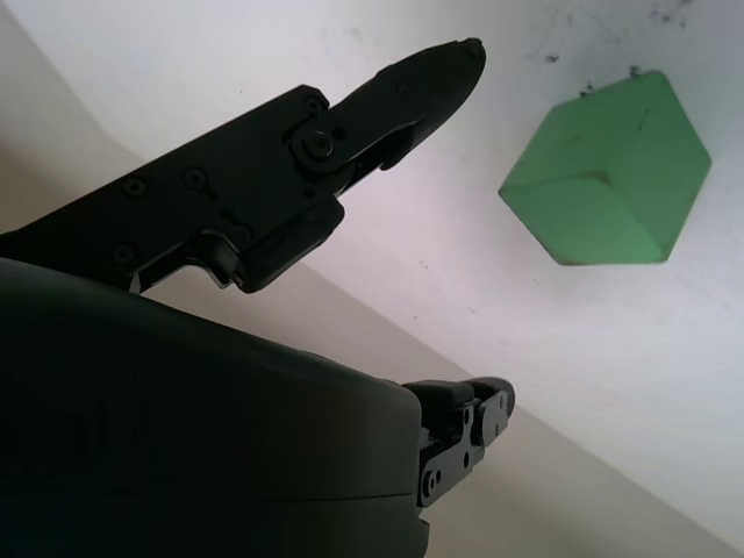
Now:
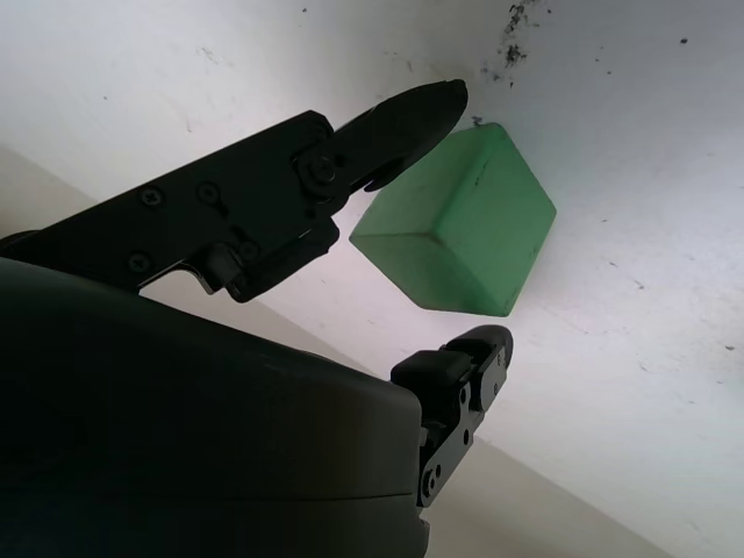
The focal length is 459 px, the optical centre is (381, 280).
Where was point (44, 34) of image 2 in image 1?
[200, 36]
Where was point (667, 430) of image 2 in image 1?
out of view
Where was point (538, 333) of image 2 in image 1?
[665, 307]
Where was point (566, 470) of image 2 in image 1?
[671, 477]
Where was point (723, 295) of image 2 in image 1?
out of view
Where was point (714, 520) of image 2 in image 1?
out of view
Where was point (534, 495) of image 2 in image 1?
[627, 508]
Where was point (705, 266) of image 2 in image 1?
out of view
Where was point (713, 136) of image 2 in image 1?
out of view
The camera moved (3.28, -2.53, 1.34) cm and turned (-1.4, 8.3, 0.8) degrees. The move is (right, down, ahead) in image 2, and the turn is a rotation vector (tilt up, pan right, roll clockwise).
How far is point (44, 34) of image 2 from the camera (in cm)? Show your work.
In image 1: (200, 36)
Lens distortion: small
With the camera's turn undone = (200, 36) rotated by (1.4, -8.3, -0.8) degrees = (111, 6)
Shift in x = 111 − 44 = 67 px
Pixels from centre = 111 − 381 = -270 px
Depth = (focal length × move right − pixels from centre × move ahead) ÷ shift = (459 × 3.28 − (-270) × 1.34) ÷ 67 = (1505.52 − (-361.8)) ÷ 67 = 1867.32 ÷ 67 = 27.9 cm
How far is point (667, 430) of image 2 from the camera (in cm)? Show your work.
In image 1: out of view, so can't triangulate
Depth ≈ 30.2 cm
